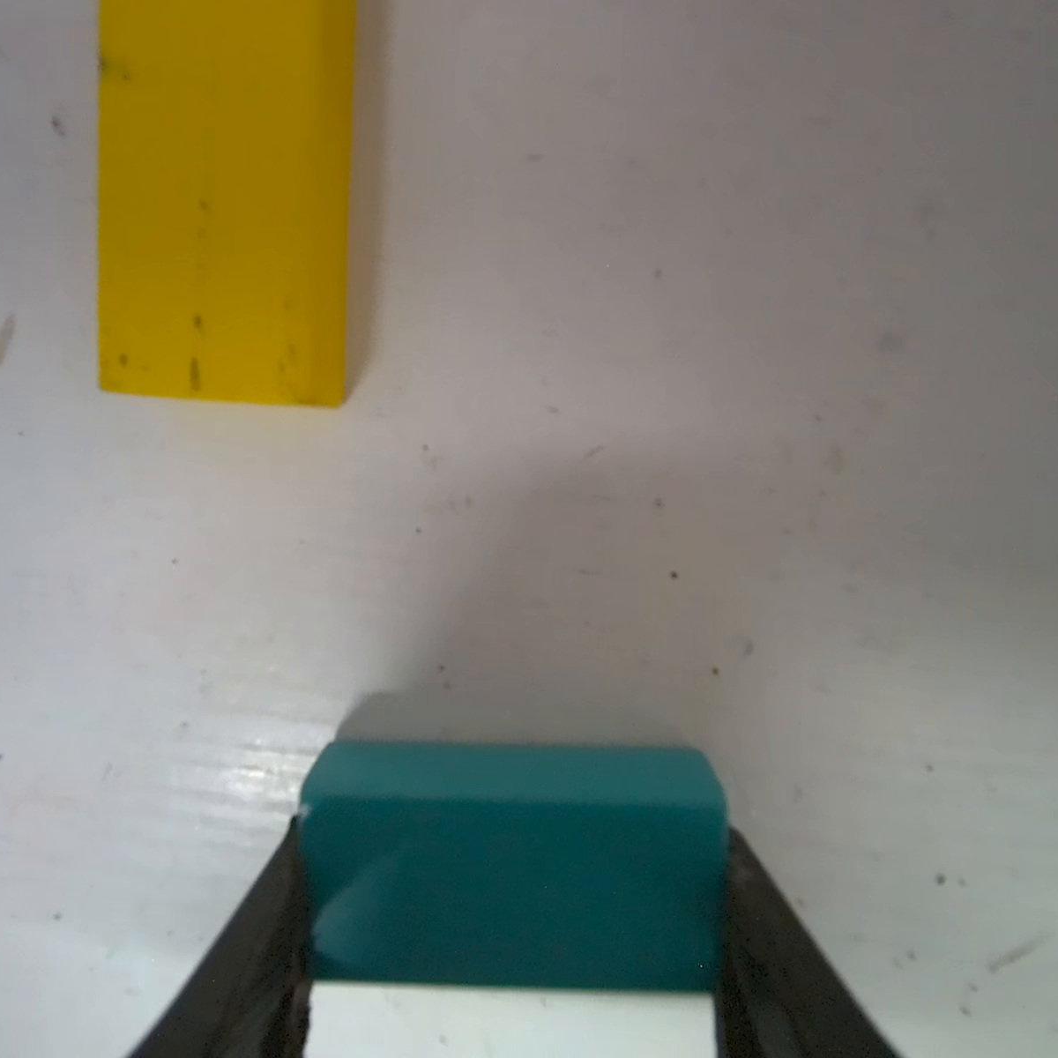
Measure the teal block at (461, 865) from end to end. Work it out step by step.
Actual size ≈ 5.7 cm
Endpoints: (303, 862), (725, 870)
Apparent size = √((725 − 303)² + (870 − 862)²) = 422 px
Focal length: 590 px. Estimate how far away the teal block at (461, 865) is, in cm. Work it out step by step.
Distance from the camera = focal length × actual size / apparent size = 590 × 5.7 / 422 = 8.0 cm
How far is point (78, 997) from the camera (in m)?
0.100
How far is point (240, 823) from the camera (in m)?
0.096
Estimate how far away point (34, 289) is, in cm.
8.6
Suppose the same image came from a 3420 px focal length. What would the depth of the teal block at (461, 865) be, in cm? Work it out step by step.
Distance from the camera = focal length × actual size / apparent size = 3420 × 5.7 / 422 = 46.2 cm
